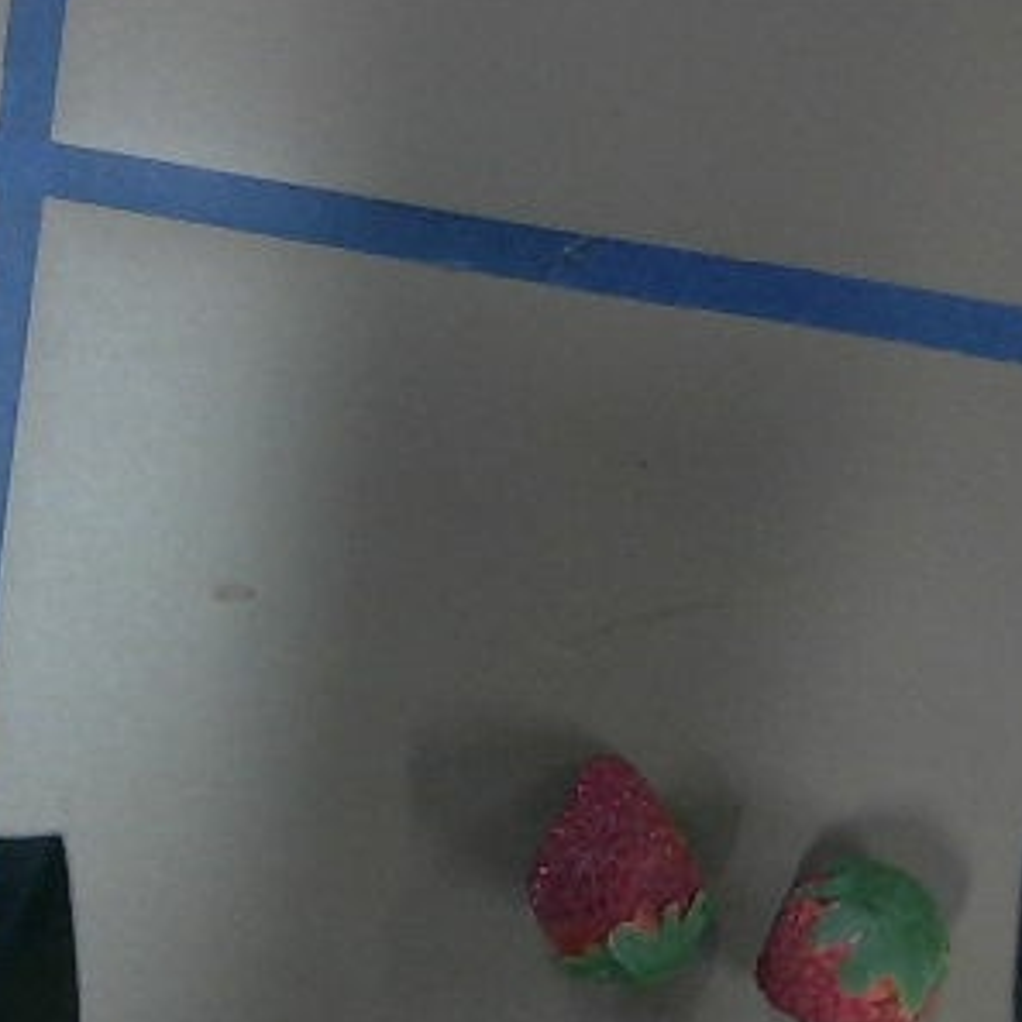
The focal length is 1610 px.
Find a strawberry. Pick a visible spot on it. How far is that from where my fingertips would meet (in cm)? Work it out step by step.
Where the fingertips would meet: at (543, 886), depth: about 15.9 cm
Strawberry: at (617, 889), depth: about 27.9 cm
Ahead = object depth - fingertip depth = 27.9 - 15.9 = 12.0 cm
Right of the fingertips: about 2.2 cm
Down from the fingertips: about 3.0 cm
Straight-line distance = sqrt(ahead^2 + right^2 + down^2) = sqrt(12.0^2 + 2.2^2 + 3.0^2) = 12.6 cm
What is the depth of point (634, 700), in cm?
30.0
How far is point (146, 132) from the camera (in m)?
0.281
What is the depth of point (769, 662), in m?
0.297
